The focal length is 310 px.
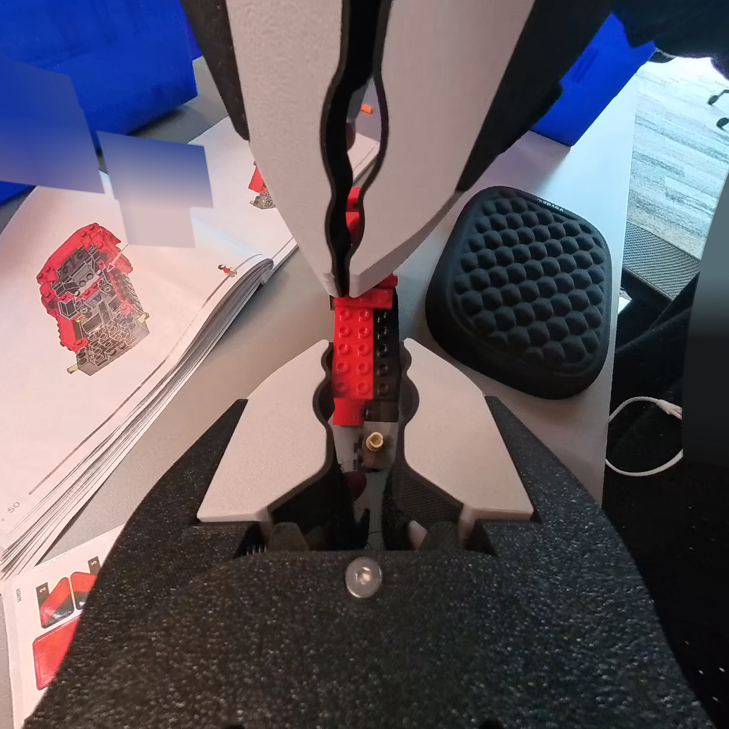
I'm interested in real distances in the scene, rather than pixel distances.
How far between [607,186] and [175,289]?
424 mm

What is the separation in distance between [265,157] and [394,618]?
0.106 metres

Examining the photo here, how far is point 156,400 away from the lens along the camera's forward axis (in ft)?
0.519

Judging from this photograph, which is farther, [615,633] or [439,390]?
[439,390]

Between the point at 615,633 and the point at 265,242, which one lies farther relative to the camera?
the point at 265,242

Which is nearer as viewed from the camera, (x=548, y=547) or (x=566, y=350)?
(x=548, y=547)

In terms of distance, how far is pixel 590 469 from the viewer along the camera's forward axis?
0.182 m

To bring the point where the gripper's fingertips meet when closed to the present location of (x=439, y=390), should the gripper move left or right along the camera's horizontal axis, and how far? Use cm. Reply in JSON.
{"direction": "right", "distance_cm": 2.4}

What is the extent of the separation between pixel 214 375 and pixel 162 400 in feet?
0.090

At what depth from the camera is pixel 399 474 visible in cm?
7.3

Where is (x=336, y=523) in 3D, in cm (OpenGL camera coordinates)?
(-1.2, -6.5, -12.6)

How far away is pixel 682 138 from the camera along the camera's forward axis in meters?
2.173

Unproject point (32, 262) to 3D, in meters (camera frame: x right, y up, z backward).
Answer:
(-0.184, 0.056, -0.169)

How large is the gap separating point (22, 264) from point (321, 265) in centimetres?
18.7

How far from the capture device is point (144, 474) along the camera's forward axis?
14.3 cm

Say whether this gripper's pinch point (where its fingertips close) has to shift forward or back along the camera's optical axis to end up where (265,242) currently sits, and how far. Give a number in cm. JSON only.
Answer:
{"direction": "forward", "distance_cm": 6.9}

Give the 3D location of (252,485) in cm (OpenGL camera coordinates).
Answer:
(-2.5, -2.7, -6.9)

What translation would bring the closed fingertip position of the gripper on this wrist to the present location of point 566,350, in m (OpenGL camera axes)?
(0.128, 0.000, -0.049)

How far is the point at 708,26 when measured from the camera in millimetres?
157

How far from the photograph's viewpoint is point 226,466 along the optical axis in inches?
2.89

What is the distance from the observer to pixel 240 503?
0.065m

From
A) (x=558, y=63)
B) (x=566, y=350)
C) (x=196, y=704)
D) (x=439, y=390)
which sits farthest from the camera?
(x=566, y=350)

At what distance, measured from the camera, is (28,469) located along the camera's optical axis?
0.135 meters

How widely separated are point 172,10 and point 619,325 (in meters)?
0.551

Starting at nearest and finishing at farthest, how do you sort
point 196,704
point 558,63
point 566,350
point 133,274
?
point 196,704, point 558,63, point 133,274, point 566,350

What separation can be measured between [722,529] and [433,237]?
0.229 metres

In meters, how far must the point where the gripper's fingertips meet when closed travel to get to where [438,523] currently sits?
0.094
